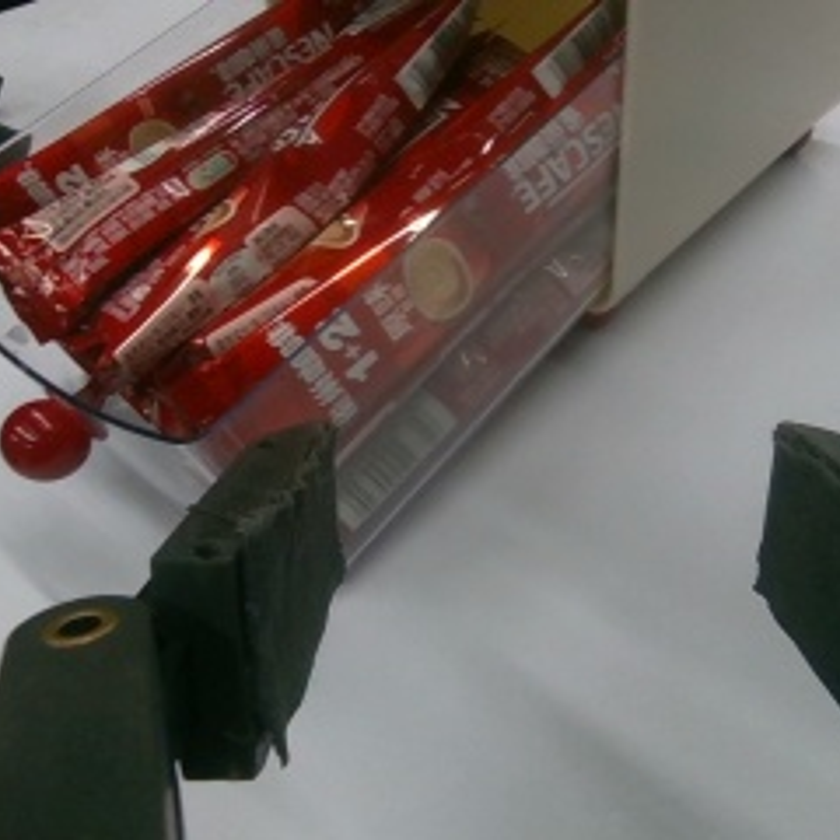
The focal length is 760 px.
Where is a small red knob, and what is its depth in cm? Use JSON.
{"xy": [47, 428], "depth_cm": 15.5}
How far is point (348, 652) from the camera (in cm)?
15.6
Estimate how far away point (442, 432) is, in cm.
16.8
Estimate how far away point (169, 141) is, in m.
0.190
